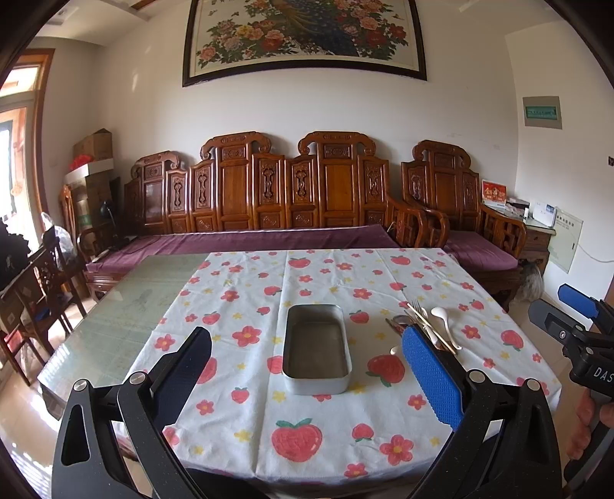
Please report the distance between the lens and the spot at (242, 249). Use m. A rough figure will do. Leave out the unit.
=> 1.3
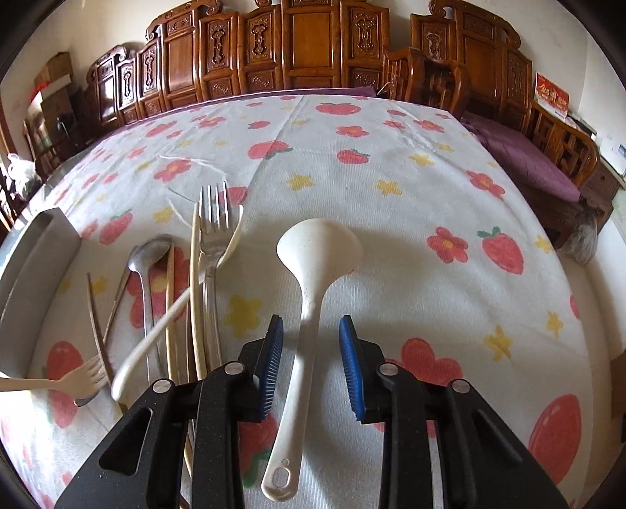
Please report the distance between the lens and the spot at (186, 371). Use m. A rough figure will do. Leave out the unit.
=> 0.1
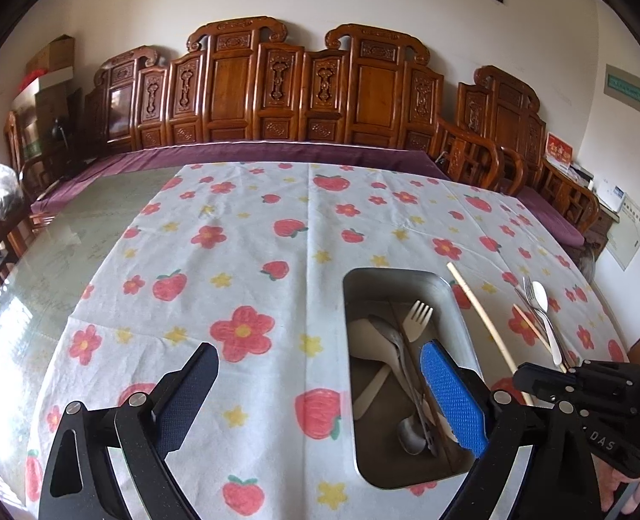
Please report the distance between the lens and the spot at (123, 121). Use m. A rough figure will do. Leave out the unit.
=> 1.0
